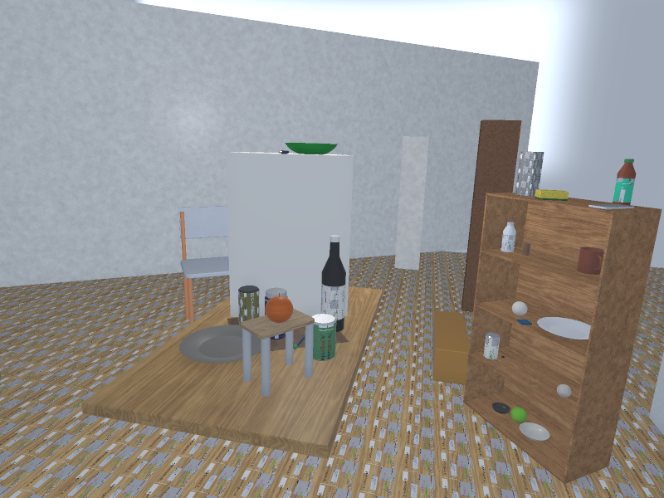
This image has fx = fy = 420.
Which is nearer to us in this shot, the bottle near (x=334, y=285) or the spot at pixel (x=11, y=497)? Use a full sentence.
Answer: Looking at the bottle near (x=334, y=285) and the spot at pixel (x=11, y=497), what sits nearer the lens is the bottle near (x=334, y=285).
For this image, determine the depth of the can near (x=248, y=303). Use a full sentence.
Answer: The z-distance from the camera to the can near (x=248, y=303) is 1.32 meters.
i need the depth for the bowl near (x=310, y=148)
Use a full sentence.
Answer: In camera coordinates, the bowl near (x=310, y=148) has a depth of 1.40 meters.
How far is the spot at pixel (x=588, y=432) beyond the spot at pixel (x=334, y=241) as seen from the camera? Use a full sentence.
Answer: The additional distance from the camera to the spot at pixel (x=588, y=432), beyond the spot at pixel (x=334, y=241), is 0.41 meters.
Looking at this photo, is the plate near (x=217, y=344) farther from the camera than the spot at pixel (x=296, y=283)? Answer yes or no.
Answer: No.
